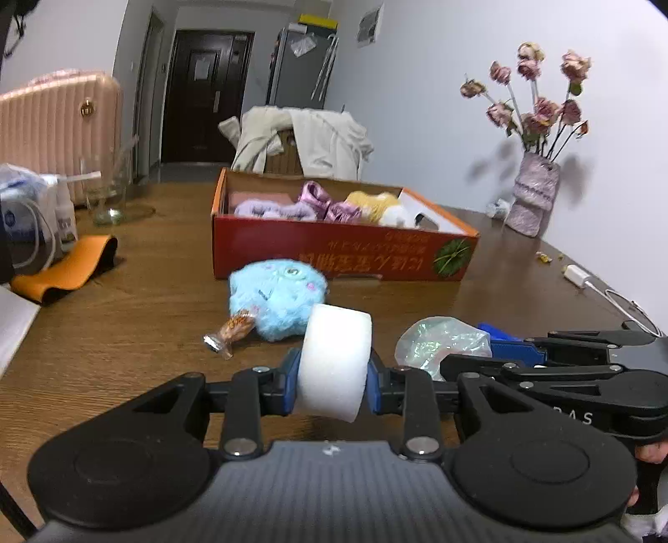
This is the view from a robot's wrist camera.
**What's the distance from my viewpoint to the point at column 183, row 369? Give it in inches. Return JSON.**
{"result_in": 7.9}

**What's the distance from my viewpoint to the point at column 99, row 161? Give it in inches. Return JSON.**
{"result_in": 14.5}

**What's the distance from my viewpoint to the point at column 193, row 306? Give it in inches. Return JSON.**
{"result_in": 10.4}

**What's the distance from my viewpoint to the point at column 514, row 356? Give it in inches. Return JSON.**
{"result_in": 7.2}

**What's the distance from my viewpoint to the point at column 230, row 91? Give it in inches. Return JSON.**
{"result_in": 148.9}

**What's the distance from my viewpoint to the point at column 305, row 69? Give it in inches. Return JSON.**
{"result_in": 99.9}

